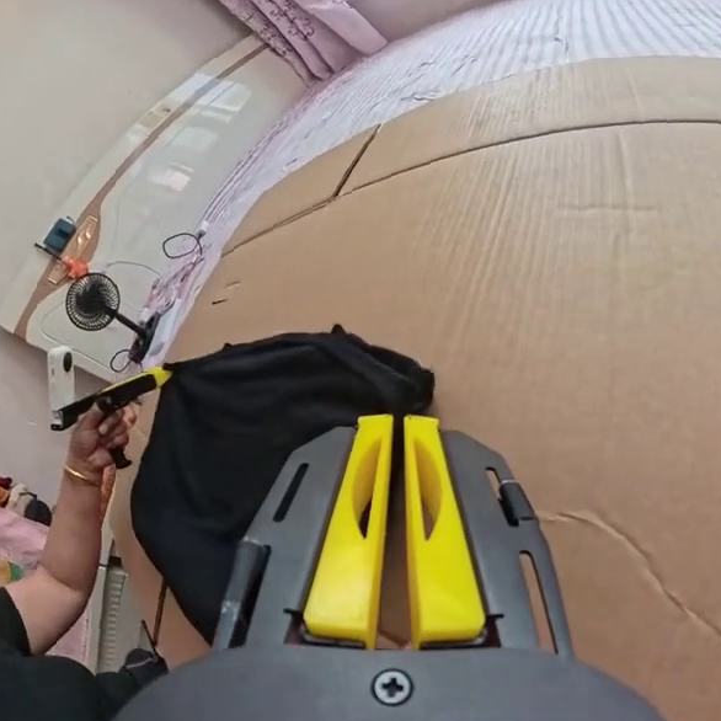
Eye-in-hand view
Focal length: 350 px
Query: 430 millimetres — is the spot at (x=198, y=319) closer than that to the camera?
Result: no
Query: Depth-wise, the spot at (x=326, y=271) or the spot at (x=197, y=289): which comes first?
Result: the spot at (x=326, y=271)
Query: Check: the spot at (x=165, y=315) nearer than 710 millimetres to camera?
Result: no
